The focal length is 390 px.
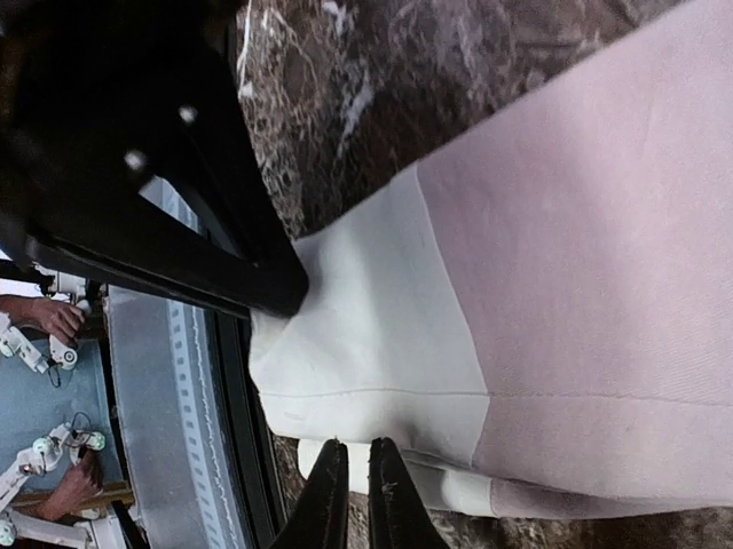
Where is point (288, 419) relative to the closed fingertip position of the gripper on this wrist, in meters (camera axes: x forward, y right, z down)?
(0.029, -0.023, -0.004)

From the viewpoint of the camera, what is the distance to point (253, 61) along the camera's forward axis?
179mm

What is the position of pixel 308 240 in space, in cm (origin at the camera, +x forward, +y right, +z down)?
(13.1, -1.6, -1.1)

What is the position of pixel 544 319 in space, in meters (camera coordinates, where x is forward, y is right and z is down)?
(0.070, 0.037, 0.009)

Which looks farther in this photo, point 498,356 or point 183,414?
point 183,414

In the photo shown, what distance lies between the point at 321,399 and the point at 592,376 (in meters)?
0.077

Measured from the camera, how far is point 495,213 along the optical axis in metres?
0.080

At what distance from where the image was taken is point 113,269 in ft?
0.281

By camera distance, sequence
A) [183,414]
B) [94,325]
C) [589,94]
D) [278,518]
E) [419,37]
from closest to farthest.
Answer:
[589,94], [419,37], [278,518], [183,414], [94,325]

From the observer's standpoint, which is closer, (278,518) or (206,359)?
(278,518)

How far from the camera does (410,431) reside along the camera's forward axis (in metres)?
0.090

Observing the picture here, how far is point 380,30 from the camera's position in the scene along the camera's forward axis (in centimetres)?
11.2

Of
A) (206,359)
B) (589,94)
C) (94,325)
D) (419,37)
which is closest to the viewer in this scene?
(589,94)

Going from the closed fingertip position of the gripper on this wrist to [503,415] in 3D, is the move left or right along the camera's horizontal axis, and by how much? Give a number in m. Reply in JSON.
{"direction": "right", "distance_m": 0.030}

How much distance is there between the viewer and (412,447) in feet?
0.291

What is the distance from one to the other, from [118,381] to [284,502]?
475 mm

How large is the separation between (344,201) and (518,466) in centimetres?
9.1

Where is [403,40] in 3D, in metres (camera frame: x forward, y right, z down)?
(0.105, 0.015, -0.072)

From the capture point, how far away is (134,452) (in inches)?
17.45

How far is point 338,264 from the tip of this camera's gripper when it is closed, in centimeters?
5.9

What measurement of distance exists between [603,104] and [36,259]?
136 millimetres

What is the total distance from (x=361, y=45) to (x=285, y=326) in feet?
0.324

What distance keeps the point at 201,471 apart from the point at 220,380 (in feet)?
0.270

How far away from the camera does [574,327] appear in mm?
65

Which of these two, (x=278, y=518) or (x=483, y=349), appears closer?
(x=483, y=349)

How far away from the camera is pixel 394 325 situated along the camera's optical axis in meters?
0.097

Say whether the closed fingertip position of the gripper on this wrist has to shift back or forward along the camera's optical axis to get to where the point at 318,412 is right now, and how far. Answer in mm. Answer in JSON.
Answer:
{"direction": "forward", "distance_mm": 20}
